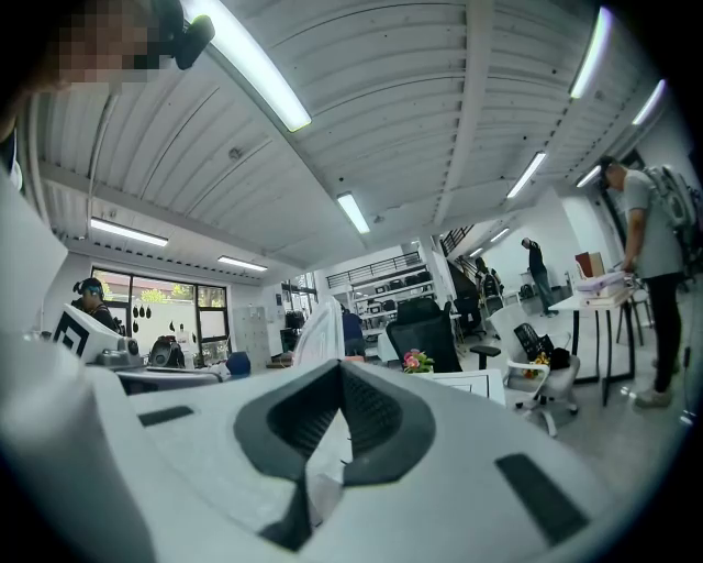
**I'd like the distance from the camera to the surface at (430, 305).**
118 cm.

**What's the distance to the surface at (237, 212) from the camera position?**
213 cm.

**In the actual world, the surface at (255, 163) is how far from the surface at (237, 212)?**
94 cm.

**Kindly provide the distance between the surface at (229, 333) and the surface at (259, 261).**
231 cm.

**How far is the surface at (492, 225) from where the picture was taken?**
356 cm.

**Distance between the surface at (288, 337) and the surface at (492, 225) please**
698 cm.

